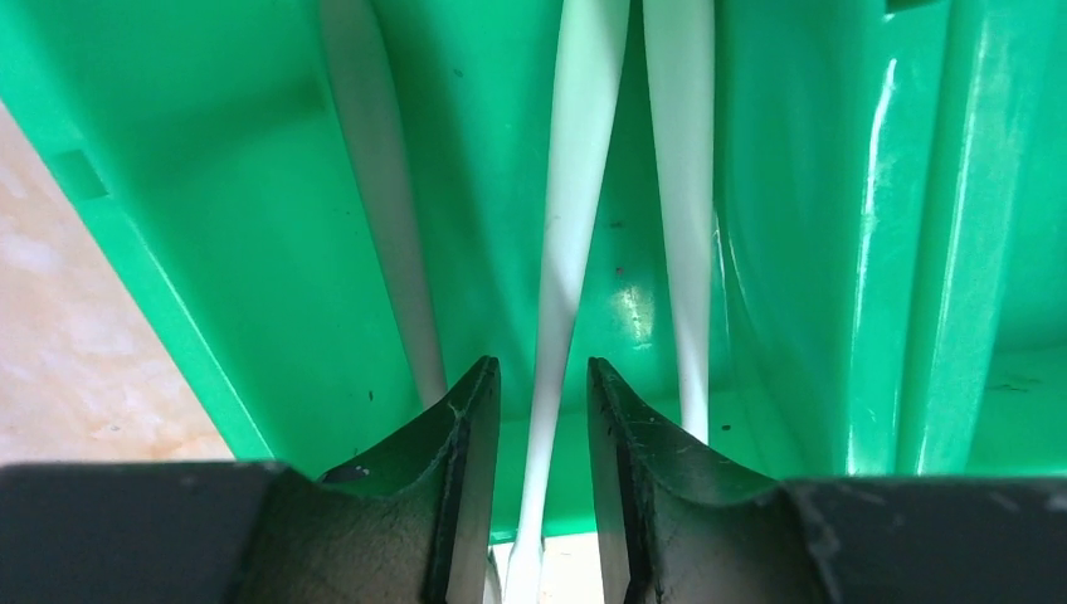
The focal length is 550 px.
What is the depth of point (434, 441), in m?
0.087
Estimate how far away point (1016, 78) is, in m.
0.063
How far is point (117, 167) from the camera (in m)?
0.079
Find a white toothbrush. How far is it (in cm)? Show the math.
Position in the image: (357, 59)
Edges: (364, 206), (412, 195)
Span in the image = √((412 - 364)² + (206 - 195)²) = 49 px
True span ≈ 1.2 cm
Distance = focal length · true span / span in the image = 550 · 1.2 / 49 = 13.5 cm
